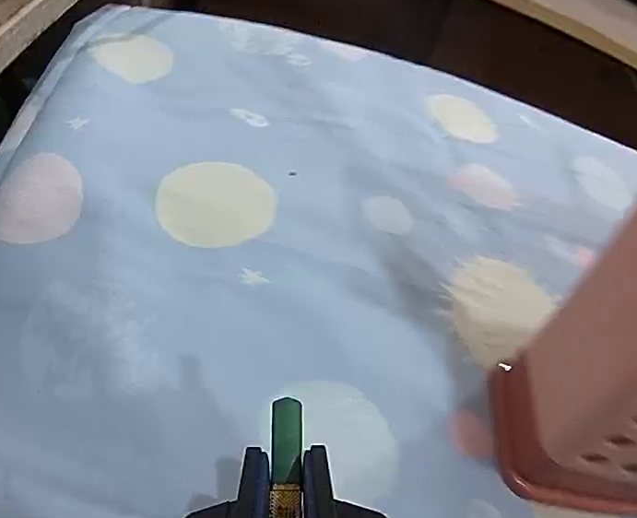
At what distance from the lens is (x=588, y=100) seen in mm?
623

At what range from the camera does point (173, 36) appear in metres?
0.324

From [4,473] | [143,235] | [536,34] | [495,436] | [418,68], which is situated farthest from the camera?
[536,34]

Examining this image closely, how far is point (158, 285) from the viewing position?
209 millimetres

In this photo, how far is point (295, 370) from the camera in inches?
7.90

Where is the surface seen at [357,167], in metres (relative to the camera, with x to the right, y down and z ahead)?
(0.020, -0.046, 0.282)

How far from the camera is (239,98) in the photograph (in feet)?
0.976

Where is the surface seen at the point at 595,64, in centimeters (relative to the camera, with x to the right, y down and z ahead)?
(32.2, -23.2, 57.8)

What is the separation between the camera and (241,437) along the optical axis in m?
0.179

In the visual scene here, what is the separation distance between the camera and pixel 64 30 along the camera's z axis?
0.988ft

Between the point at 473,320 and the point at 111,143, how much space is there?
0.183 metres

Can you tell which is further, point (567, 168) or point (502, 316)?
point (567, 168)

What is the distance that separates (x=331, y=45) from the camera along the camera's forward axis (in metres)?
0.361

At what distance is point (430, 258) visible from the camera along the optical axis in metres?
0.253

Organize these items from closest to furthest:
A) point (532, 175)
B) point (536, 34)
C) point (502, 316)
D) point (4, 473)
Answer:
point (4, 473), point (502, 316), point (532, 175), point (536, 34)

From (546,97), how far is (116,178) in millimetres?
562

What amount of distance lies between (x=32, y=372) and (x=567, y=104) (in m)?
0.656

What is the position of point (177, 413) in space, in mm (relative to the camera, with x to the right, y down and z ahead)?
(-47, 51, 179)

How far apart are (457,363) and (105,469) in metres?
0.139

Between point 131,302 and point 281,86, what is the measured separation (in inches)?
6.64

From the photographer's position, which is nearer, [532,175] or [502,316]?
[502,316]

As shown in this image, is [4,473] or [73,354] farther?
[73,354]
